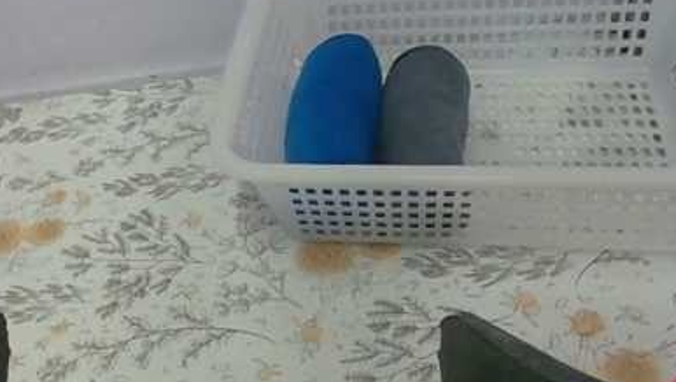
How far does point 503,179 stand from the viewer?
44.3 centimetres

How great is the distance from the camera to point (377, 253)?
1.768 feet

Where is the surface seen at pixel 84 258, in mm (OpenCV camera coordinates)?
(-191, 51, 552)

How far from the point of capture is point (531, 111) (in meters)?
0.63

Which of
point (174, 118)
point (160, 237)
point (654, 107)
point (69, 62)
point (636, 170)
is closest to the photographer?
point (636, 170)

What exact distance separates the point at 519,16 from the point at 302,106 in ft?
0.69

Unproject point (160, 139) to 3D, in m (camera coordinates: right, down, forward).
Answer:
(-0.154, -0.044, 0.643)

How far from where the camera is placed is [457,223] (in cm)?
50.9

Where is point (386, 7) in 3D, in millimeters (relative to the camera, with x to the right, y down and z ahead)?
(36, -149, 644)

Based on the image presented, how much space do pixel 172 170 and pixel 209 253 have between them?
0.10 meters

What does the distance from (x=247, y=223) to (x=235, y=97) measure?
0.347 ft

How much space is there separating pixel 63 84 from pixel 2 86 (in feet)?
0.21

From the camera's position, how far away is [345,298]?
0.51 metres

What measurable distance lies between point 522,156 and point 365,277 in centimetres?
15.9

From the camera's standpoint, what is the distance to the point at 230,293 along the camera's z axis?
0.52 m

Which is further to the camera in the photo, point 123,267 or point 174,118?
point 174,118

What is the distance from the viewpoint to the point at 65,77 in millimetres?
715

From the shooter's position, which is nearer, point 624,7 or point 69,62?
point 624,7

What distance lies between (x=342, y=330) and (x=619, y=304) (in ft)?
0.56

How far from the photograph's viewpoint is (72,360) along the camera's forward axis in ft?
1.60

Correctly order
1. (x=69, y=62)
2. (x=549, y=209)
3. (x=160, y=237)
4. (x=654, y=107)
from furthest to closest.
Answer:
(x=69, y=62), (x=654, y=107), (x=160, y=237), (x=549, y=209)

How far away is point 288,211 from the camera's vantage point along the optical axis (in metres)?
0.51

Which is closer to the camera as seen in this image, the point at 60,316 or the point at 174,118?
the point at 60,316
